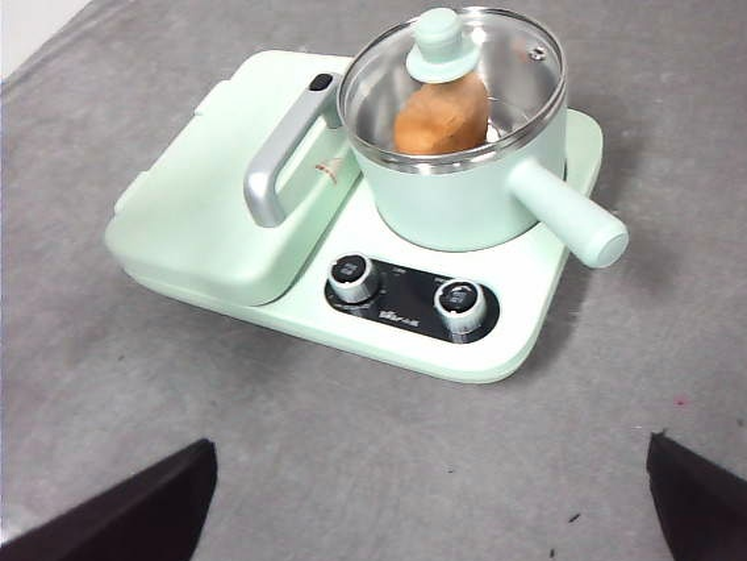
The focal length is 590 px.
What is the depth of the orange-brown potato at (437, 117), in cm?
41.8
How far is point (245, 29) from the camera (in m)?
0.773
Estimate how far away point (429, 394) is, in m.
0.439
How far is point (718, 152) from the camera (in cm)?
51.4
